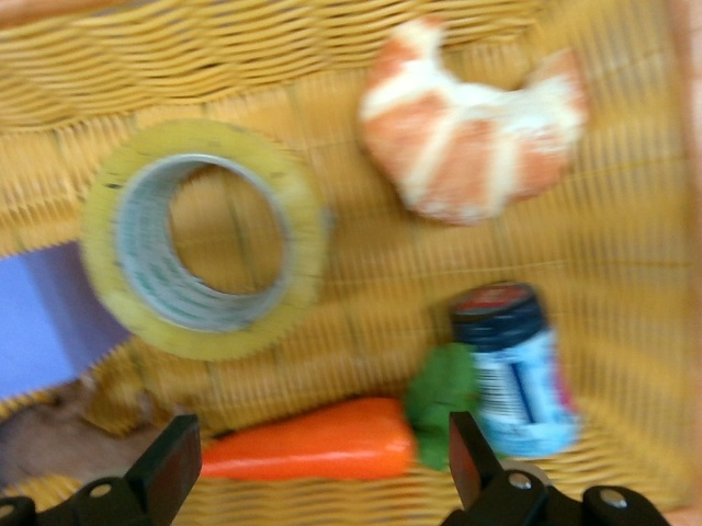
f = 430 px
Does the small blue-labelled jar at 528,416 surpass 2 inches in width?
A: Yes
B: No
B
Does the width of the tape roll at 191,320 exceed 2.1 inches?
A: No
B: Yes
B
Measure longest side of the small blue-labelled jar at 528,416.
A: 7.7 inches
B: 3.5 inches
B
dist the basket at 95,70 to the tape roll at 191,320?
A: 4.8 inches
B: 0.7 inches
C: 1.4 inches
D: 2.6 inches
A
